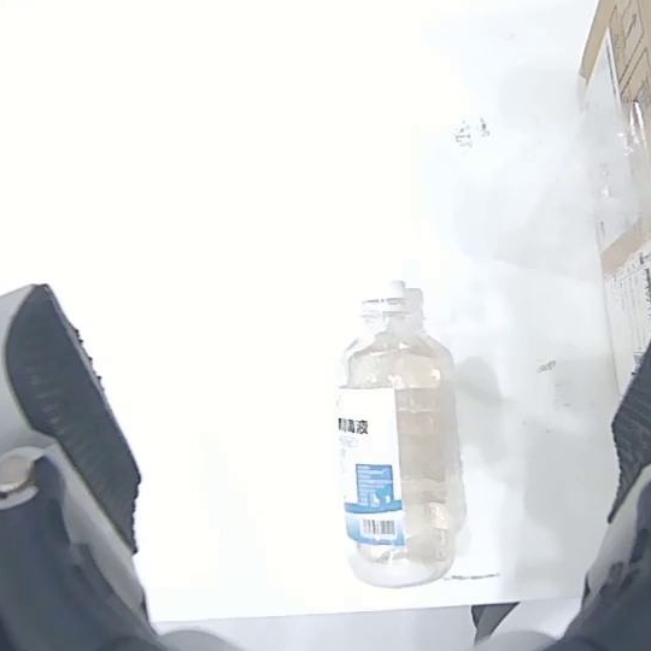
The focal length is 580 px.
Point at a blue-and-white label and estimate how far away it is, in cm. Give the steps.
Pixel: (368, 410)
Edges: (364, 388), (375, 544)
Apparent size = √((375 - 364)² + (544 - 388)²) = 156 px
Real size ≈ 7.0 cm
Depth = focal length × real size / apparent size = 580 × 7.0 / 156 = 26.0 cm
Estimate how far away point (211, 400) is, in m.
0.429
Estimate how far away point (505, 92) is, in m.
0.396
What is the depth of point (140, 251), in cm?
44.8
